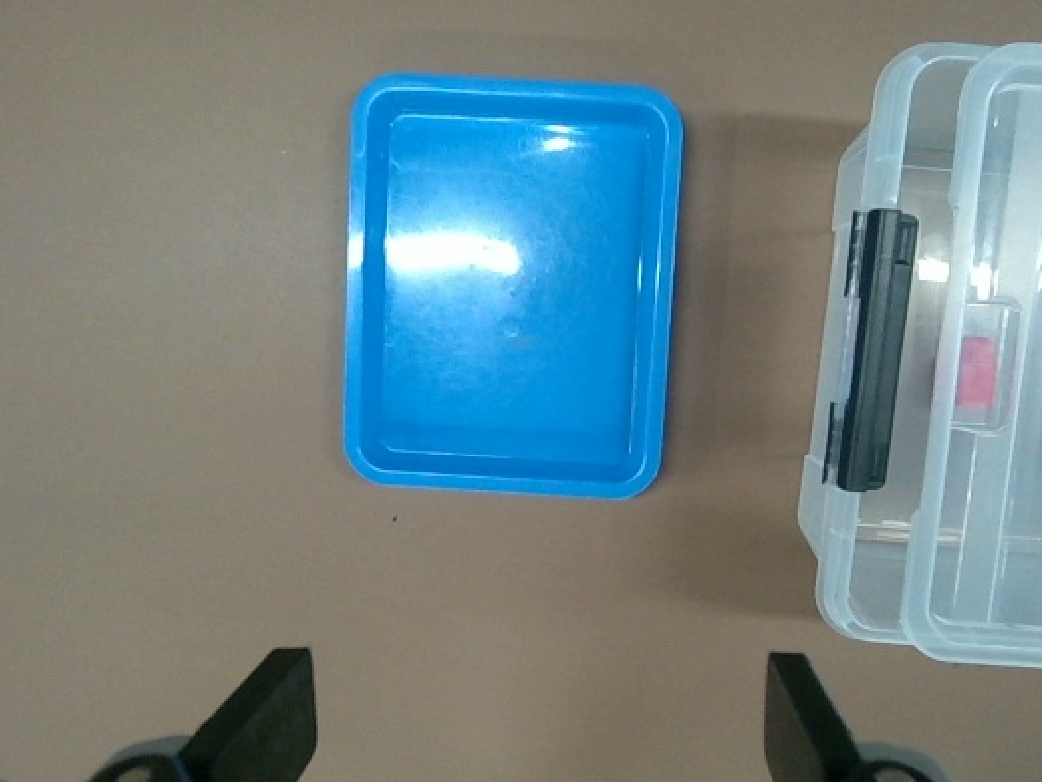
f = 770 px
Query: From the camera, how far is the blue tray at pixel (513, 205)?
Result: ~25.2 inches
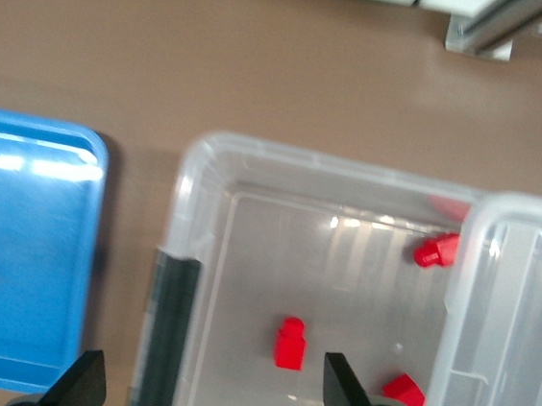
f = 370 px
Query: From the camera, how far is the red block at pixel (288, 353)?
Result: ~17.2 inches
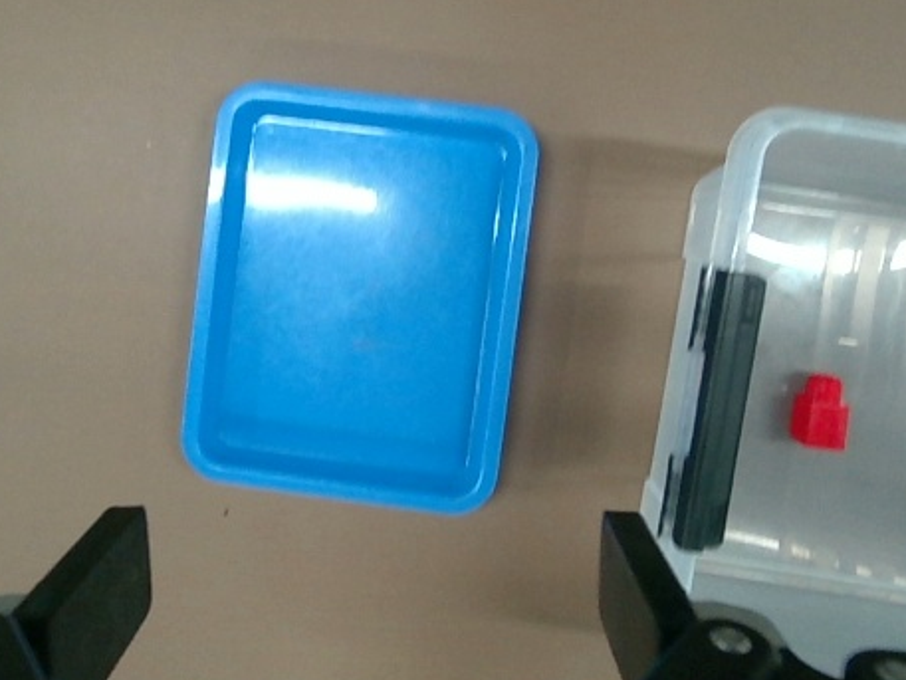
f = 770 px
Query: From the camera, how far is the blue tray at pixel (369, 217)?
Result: ~25.6 inches
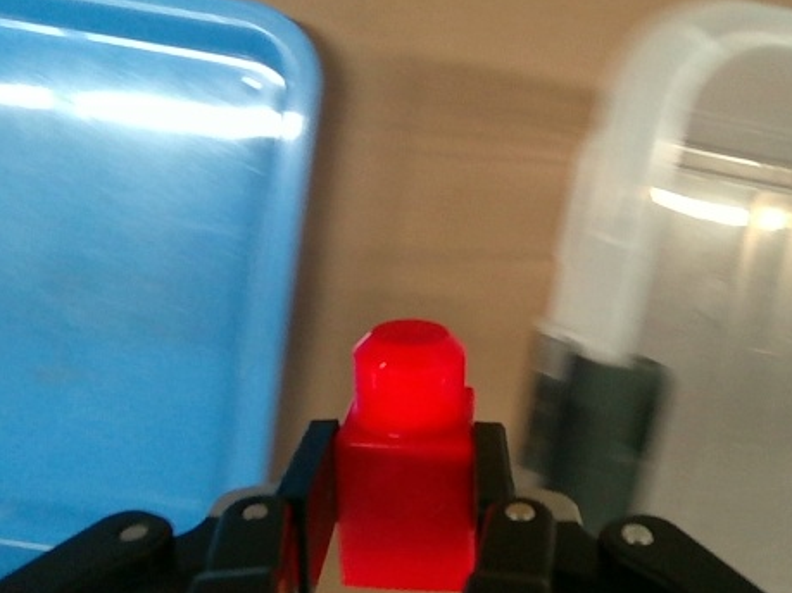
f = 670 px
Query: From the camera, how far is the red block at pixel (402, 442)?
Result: ~5.8 inches
